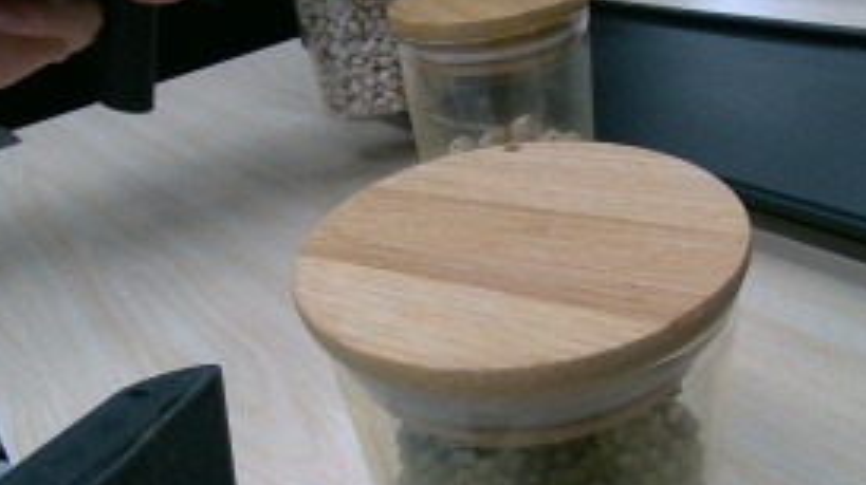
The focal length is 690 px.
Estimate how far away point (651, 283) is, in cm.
11.7
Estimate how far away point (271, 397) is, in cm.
26.1
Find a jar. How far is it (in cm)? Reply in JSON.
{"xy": [493, 58], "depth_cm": 24.6}
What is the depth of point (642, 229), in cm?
13.0
